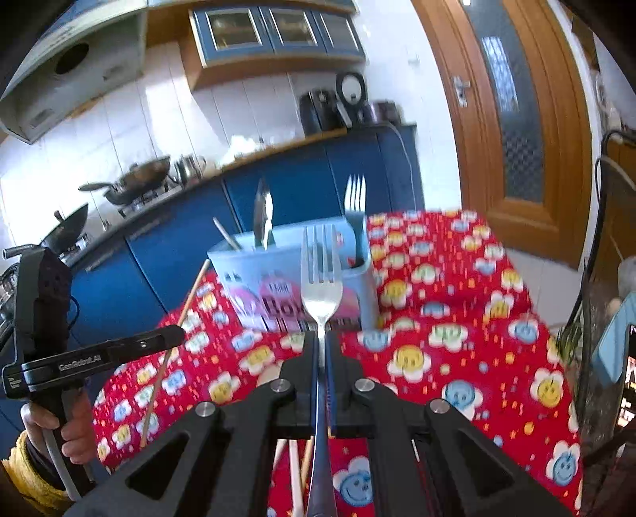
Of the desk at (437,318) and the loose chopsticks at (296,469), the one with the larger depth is the desk.
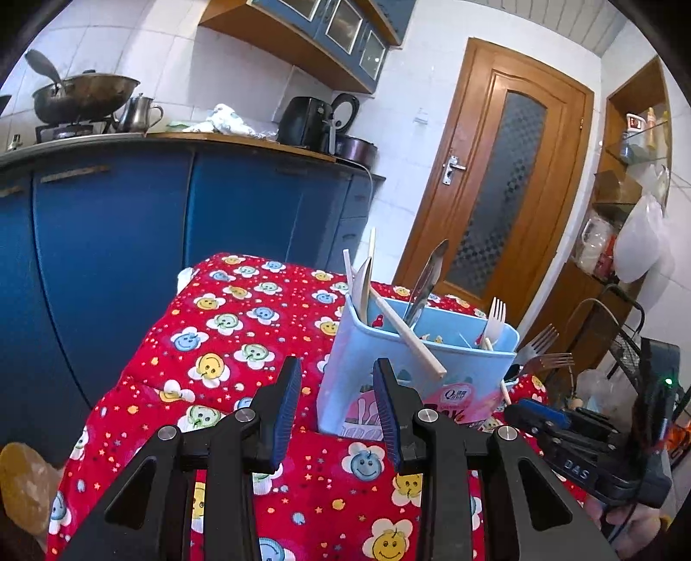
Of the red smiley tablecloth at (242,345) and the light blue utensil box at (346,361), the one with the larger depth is the red smiley tablecloth.
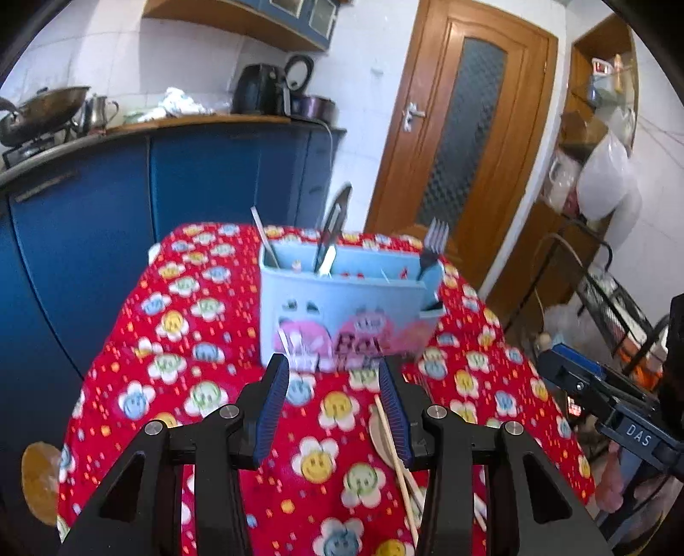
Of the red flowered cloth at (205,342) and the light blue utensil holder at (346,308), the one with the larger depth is the red flowered cloth.
